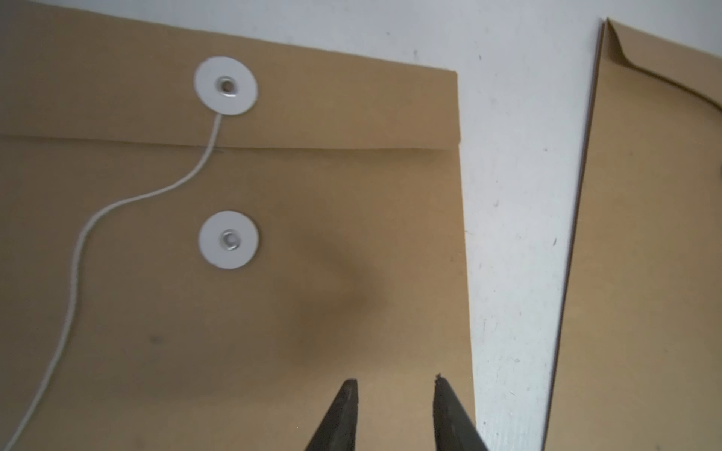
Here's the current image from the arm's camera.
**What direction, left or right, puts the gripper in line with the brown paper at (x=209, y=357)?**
My answer: left.

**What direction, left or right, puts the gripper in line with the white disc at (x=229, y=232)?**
My answer: left.

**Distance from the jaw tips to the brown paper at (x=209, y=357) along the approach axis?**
Roughly 1.8 centimeters.

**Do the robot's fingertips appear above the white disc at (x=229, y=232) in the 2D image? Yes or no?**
No.

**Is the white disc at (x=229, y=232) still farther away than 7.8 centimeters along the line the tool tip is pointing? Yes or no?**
No.

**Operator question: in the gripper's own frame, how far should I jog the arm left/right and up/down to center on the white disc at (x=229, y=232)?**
Move the gripper 7.2 centimeters to the left and 3.9 centimeters up.

